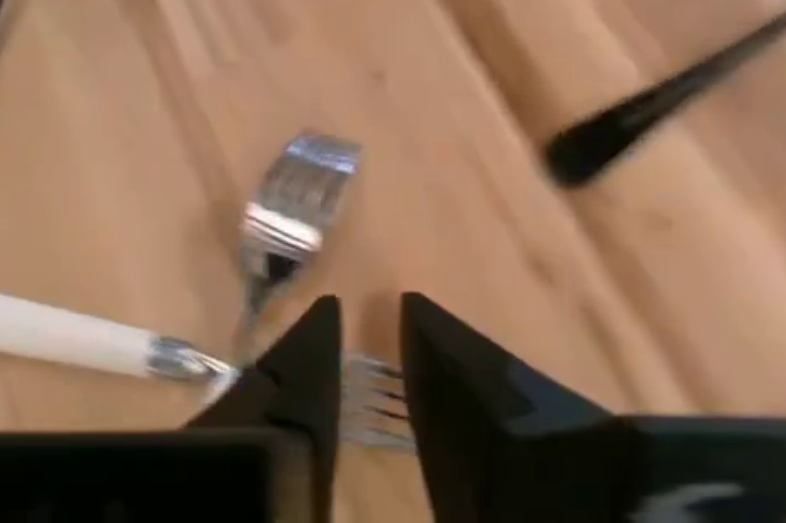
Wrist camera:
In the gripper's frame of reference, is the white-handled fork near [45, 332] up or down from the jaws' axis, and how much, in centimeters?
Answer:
down by 3.4 cm
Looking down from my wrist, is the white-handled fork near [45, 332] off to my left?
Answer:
yes
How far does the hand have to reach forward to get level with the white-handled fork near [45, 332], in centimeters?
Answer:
approximately 4.8 cm
